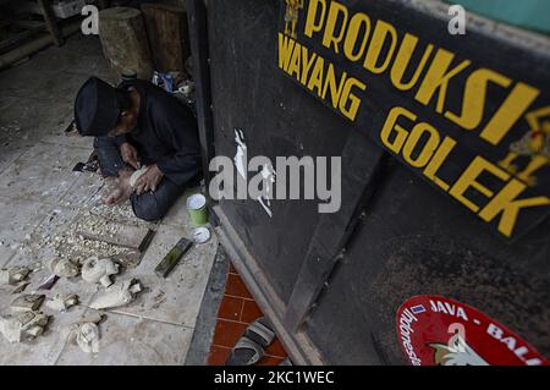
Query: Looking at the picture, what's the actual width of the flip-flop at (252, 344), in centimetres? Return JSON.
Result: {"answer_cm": 11.0}
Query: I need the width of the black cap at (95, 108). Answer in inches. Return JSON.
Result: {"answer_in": 7.4}
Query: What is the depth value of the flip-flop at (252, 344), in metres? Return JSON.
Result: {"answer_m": 1.585}
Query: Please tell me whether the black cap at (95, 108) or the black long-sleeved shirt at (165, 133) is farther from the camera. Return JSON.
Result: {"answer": "black long-sleeved shirt"}
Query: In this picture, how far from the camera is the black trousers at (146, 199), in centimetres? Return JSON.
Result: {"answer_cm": 201.5}
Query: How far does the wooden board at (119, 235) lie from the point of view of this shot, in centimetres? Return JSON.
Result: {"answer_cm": 193.7}
